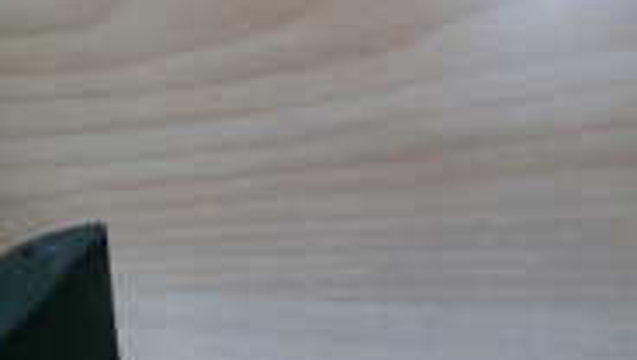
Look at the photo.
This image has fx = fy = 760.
**Question:** Depth-wise, which is further back, the spot at pixel (x=572, y=29) or the spot at pixel (x=386, y=240)?
**Answer:** The spot at pixel (x=572, y=29)

**Question:** Guess how far the spot at pixel (x=67, y=171) is from the lens. Roughly is fine. Say it as you would aloud.
**Answer:** Seventeen centimetres

**Question:** I need the actual distance from the spot at pixel (x=67, y=171) to the spot at pixel (x=514, y=216), not the on-screen one. Roughly is fine. Say it as you would aloud.
**Answer:** Ten centimetres

**Question:** Tell me the distance between the camera and the spot at pixel (x=517, y=126). Roughly is fine. Say it as you would aloud.
**Answer:** Sixteen centimetres

**Question:** How far is the spot at pixel (x=534, y=88) from where the picture was taken? Roughly is fine. Say it as you would aloud.
**Answer:** Sixteen centimetres

